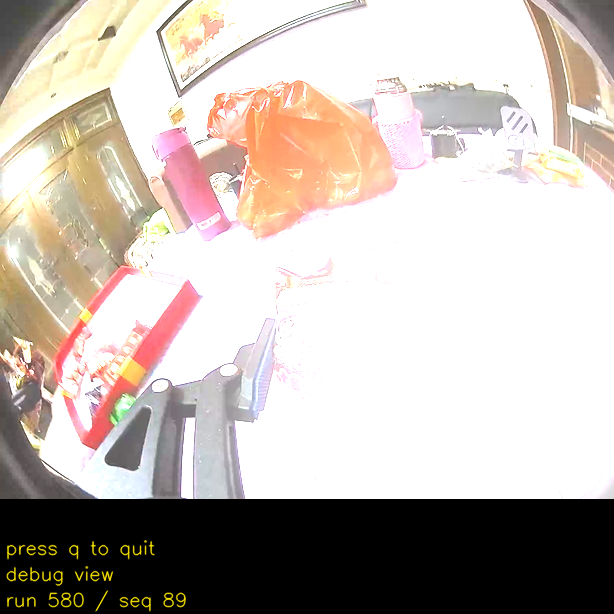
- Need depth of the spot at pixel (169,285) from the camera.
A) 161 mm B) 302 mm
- B
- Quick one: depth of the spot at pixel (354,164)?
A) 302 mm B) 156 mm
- A
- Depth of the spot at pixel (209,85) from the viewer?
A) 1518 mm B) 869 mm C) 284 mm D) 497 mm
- A
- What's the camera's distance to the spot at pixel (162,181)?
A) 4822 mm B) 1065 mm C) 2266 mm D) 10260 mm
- B
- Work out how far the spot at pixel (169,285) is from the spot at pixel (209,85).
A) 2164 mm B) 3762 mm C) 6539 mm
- A
